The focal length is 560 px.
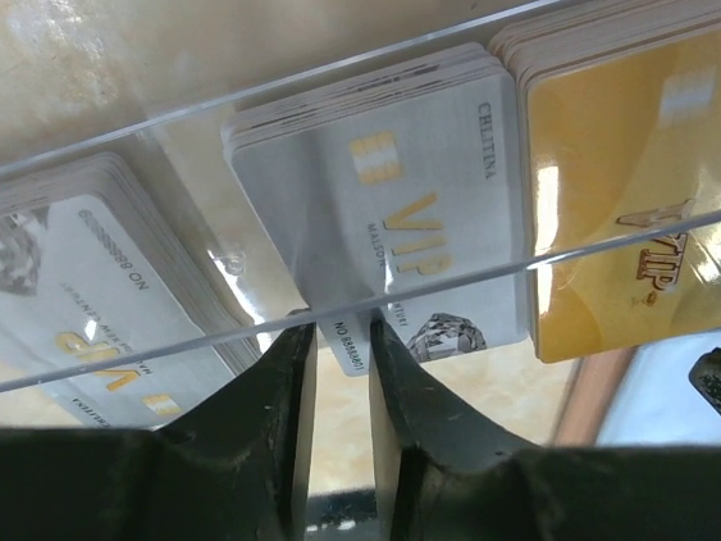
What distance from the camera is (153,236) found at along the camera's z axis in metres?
0.12

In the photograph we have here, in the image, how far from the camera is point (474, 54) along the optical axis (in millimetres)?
101

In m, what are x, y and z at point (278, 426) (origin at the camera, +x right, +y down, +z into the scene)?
(-0.014, 0.026, 0.091)

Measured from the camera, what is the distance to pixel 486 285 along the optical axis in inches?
5.39

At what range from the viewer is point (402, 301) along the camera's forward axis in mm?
140

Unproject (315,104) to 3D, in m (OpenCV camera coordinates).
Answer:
(-0.009, -0.032, 0.105)

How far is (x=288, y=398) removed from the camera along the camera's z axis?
102 mm

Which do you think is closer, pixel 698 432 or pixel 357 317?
pixel 357 317

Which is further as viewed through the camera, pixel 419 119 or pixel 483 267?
pixel 483 267

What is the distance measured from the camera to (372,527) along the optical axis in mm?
302

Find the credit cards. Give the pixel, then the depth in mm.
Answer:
[402,187], 112 mm

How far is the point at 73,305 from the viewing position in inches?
4.98

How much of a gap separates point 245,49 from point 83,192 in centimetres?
4.2

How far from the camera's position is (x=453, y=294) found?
0.14 metres

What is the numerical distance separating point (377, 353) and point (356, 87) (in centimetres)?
5.8

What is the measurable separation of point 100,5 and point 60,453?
92 millimetres

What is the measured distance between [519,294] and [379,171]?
54 mm

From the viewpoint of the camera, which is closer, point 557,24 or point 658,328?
point 557,24
